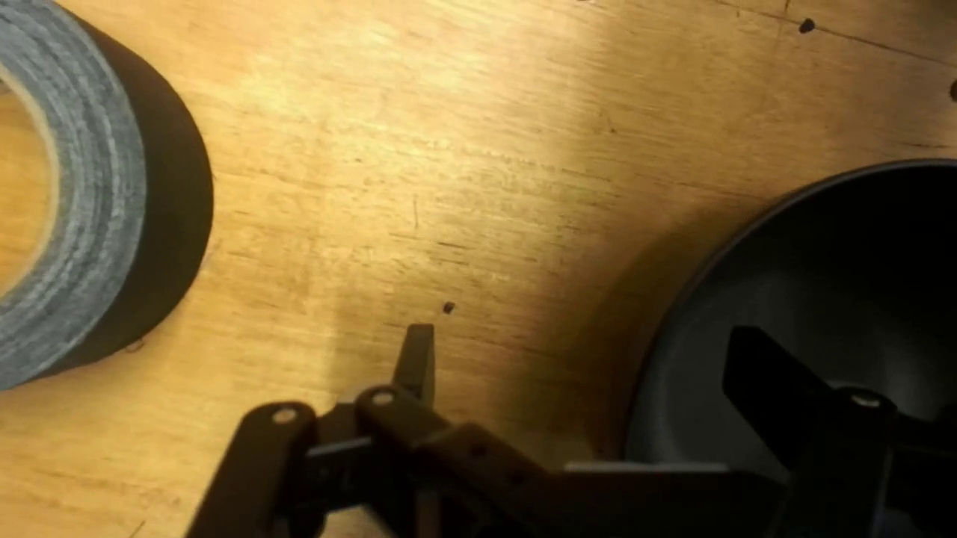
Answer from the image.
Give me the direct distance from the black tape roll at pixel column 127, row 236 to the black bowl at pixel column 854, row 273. That's roughly 252 mm.
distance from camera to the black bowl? About 212 mm from the camera.
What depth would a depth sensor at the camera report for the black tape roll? Somewhere near 158 mm.
